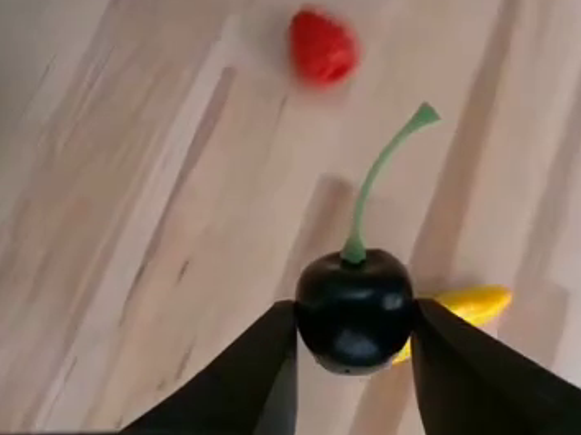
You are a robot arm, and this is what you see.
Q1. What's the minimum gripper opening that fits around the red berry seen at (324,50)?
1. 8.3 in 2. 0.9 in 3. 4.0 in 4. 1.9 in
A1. 2

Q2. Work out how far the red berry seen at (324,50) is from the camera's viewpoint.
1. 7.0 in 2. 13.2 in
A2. 1

